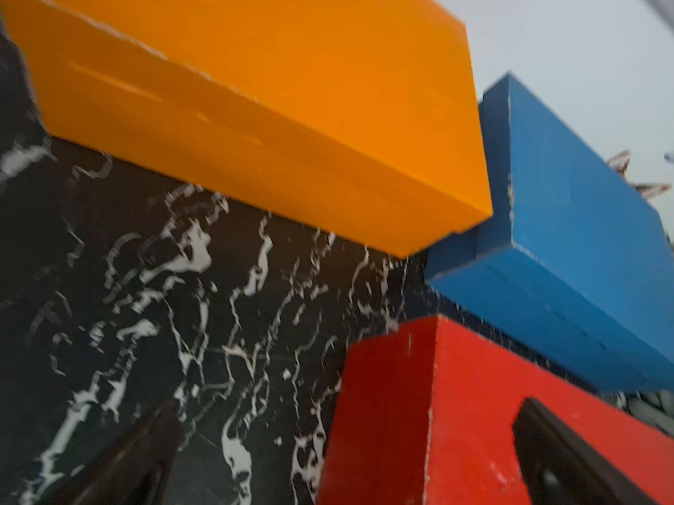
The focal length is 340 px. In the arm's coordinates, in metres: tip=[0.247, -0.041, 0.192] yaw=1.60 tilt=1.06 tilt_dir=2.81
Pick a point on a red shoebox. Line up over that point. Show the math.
Red shoebox: pixel (423, 469)
Where the gripper would land: (206, 418)
Gap right in the picture ≈ 0.087 m
Gap up in the picture ≈ -0.023 m
Picture right, in the arm's axes = (cos(yaw), sin(yaw)) = (cos(1.60), sin(1.60)) = (-0.029, 1.000)
Picture up, in the arm's axes = (-sin(yaw), cos(yaw)) = (-1.000, -0.029)
Move = gap right × picture right + gap up × picture up = 0.087 × (-0.029, 1.000) + (-0.023) × (-1.000, -0.029) = (0.020, 0.088) m
Target = tip + move = (0.247, -0.041) + (0.020, 0.088) = (0.267, 0.047) m
Length of the move = √(0.020² + 0.088²) = 0.090 m
Lined up already (within 0.02 m)? 0.090 ≥ 0.02, so no
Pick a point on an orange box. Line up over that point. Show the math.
Orange box: pixel (235, 53)
Where the gripper would land: (206, 418)
Gap right in the picture ≈ -0.041 m (as if seen from straight overhead; perspective puts the point's pixel right of the landing spot)
Gap up in the picture ≈ 0.188 m
Picture right, in the arm's axes = (cos(yaw), sin(yaw)) = (cos(1.60), sin(1.60)) = (-0.029, 1.000)
Picture up, in the arm's axes = (-sin(yaw), cos(yaw)) = (-1.000, -0.029)
Move = gap right × picture right + gap up × picture up = -0.041 × (-0.029, 1.000) + 0.188 × (-1.000, -0.029) = (-0.187, -0.046) m
Target = tip + move = (0.247, -0.041) + (-0.187, -0.046) = (0.060, -0.087) m
Length of the move = √((-0.187)² + (-0.046)²) = 0.193 m
Lined up already (within 0.02 m)? 0.193 ≥ 0.02, so no
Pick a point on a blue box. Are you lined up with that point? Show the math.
Blue box: pixel (563, 270)
Where the gripper would land: (206, 418)
Gap right in the picture ≈ 0.266 m
Gap up in the picture ≈ 0.109 m
Picture right, in the arm's axes = (cos(yaw), sin(yaw)) = (cos(1.60), sin(1.60)) = (-0.029, 1.000)
Picture up, in the arm's axes = (-sin(yaw), cos(yaw)) = (-1.000, -0.029)
Move = gap right × picture right + gap up × picture up = 0.266 × (-0.029, 1.000) + 0.109 × (-1.000, -0.029) = (-0.117, 0.263) m
Target = tip + move = (0.247, -0.041) + (-0.117, 0.263) = (0.130, 0.222) m
Length of the move = √((-0.117)² + 0.263²) = 0.288 m
Lined up (within 0.02 m)? 0.288 ≥ 0.02, so no
